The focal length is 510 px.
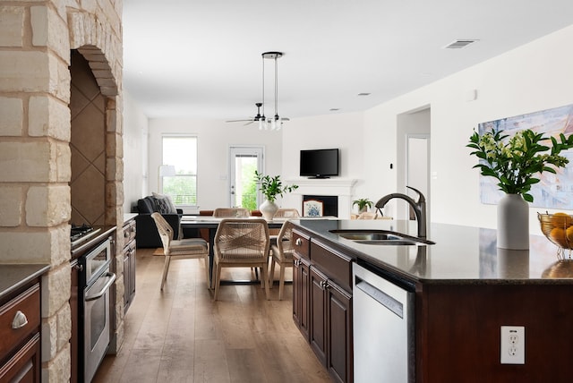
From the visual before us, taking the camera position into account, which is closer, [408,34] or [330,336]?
[330,336]

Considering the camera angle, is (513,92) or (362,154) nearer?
(513,92)

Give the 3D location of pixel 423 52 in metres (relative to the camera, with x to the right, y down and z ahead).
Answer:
(1.59, -1.63, 6.01)

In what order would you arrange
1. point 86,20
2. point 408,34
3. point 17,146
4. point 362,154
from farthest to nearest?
point 362,154, point 408,34, point 86,20, point 17,146

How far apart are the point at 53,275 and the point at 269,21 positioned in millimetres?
3577

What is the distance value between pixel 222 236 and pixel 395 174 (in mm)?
5244

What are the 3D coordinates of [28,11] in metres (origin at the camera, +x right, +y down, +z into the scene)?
(-0.95, -0.66, 1.89)

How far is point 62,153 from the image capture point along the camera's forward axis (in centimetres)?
208

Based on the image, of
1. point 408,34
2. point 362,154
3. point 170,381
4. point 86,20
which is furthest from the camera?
point 362,154

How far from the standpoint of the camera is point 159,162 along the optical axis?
1200 centimetres

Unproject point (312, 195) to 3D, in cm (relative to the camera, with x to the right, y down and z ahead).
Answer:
(59, 9, 1180)

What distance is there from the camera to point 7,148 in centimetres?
192

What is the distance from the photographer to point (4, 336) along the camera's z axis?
1.44m

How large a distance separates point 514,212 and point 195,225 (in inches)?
159

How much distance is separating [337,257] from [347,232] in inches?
23.3

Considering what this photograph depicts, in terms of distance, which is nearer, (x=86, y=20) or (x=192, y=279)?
(x=86, y=20)

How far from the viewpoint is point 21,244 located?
6.33 ft

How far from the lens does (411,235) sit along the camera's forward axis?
2.69 metres

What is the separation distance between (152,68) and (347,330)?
5.47m

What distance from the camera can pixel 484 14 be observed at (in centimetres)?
470

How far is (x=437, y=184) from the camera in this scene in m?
7.70

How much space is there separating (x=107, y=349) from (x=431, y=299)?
253 cm

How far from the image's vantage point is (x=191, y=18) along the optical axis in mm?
4754
